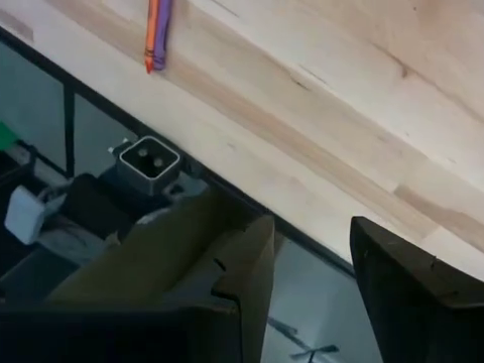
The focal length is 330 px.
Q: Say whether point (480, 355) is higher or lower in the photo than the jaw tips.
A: lower
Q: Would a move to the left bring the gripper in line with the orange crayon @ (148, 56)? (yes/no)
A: yes
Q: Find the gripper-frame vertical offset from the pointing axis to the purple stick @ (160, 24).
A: 8.1 centimetres up
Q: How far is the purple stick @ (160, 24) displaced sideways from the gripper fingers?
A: 11.6 centimetres to the left
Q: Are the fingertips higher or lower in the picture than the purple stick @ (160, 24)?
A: lower
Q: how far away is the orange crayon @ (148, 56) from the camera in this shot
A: 28.8 centimetres
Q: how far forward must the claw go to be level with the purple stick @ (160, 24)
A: 19.8 centimetres
